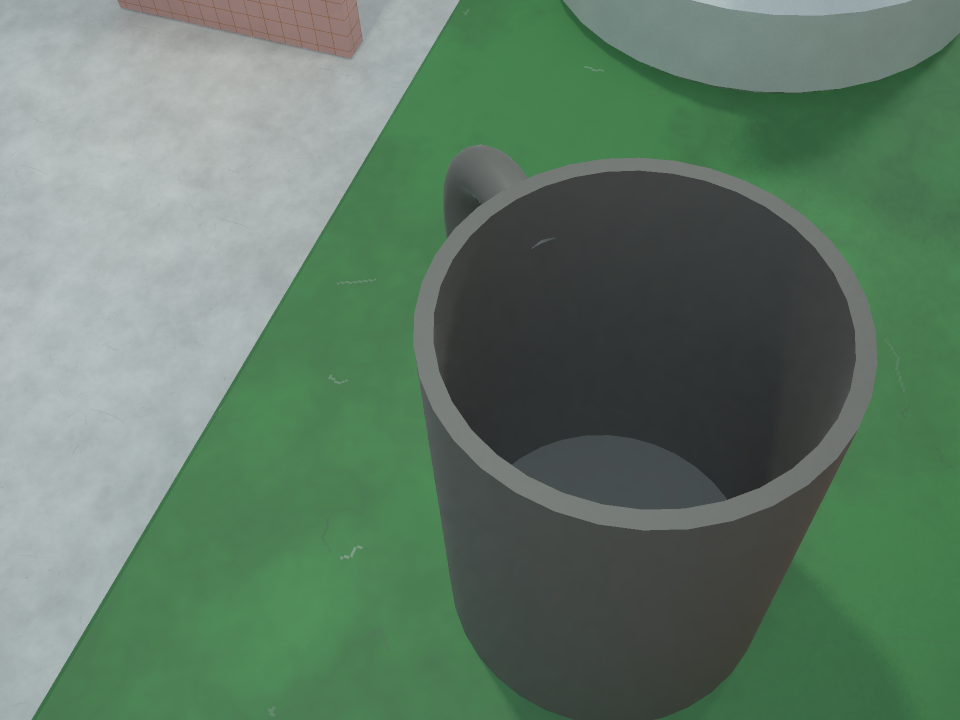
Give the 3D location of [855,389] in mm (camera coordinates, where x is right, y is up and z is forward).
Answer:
(53, -4, 149)

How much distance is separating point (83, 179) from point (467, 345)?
1.48 metres

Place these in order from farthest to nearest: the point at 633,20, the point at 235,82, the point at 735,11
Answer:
the point at 235,82, the point at 633,20, the point at 735,11

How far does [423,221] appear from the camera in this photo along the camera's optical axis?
291 mm

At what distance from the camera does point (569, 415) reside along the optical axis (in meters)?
0.24

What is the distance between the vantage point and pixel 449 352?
0.18 metres

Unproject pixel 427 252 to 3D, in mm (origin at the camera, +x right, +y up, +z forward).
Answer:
(-14, 29, 285)

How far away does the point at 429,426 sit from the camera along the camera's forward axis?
0.528 ft

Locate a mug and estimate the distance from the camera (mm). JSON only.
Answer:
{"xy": [635, 402], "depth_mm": 232}

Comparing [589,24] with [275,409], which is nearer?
[275,409]

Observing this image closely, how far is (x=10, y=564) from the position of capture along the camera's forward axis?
46.58 inches

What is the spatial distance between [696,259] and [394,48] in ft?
5.11

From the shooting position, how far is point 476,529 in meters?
0.16

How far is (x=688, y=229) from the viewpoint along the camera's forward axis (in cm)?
18.3

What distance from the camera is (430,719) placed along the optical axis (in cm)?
21.4

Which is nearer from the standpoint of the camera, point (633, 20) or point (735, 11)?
point (735, 11)

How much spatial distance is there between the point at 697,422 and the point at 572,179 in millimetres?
75

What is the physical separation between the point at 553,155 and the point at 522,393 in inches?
4.19
